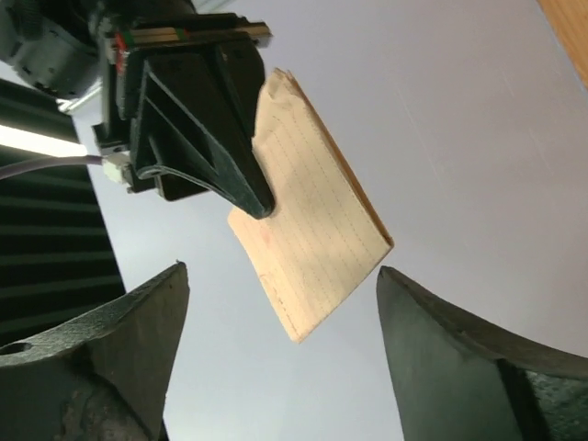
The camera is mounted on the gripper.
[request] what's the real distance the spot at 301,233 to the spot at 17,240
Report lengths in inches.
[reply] approx. 90.4 in
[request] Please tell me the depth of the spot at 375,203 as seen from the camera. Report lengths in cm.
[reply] approx. 69.1 cm
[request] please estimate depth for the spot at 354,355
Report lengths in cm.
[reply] approx. 67.9 cm
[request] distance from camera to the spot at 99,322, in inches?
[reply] approx. 3.5 in
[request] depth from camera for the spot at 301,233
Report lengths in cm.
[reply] approx. 14.9 cm
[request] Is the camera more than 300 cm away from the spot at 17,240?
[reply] no
